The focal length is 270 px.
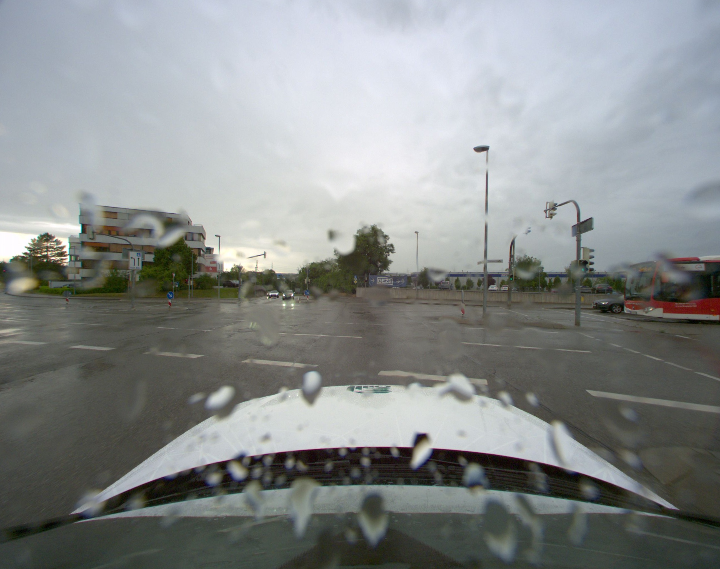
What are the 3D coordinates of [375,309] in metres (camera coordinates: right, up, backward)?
(0.72, -1.83, -18.74)

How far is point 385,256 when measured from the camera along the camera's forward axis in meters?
44.5

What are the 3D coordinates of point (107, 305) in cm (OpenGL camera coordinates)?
(-2278, -197, -2382)

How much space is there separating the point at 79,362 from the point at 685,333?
17.8 meters

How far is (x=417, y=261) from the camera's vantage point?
32.2m

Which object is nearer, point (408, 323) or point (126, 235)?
point (408, 323)

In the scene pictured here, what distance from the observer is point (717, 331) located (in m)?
9.28

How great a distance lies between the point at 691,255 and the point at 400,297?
24484 millimetres

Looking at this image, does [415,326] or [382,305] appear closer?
[415,326]

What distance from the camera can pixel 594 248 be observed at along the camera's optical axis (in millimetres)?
11414

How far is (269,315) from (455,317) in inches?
416

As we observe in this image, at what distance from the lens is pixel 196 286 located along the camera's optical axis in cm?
5204

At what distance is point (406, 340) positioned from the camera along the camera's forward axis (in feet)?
25.0

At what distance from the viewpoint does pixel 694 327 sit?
9685 millimetres

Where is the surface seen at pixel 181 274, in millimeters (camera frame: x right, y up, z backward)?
(-31625, 1346, -46361)

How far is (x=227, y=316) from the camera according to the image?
15.9 m

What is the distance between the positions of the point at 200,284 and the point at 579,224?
57384 mm

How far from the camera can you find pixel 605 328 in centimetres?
1021

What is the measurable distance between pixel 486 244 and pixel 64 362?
1443 centimetres

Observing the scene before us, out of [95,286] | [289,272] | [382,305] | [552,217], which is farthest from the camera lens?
[95,286]

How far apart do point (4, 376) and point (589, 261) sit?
17.6 m

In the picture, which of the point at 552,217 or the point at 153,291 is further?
the point at 153,291

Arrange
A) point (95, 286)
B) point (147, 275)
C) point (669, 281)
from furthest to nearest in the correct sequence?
1. point (95, 286)
2. point (147, 275)
3. point (669, 281)
